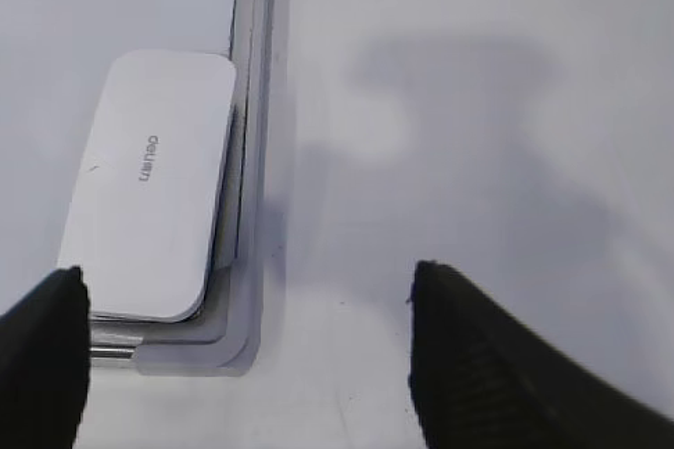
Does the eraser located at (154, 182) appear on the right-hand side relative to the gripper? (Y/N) N
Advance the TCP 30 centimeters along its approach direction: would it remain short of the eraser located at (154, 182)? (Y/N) N
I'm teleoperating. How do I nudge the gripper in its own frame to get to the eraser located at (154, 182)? left: 3.6 centimeters, then down: 5.2 centimeters, then forward: 16.0 centimeters
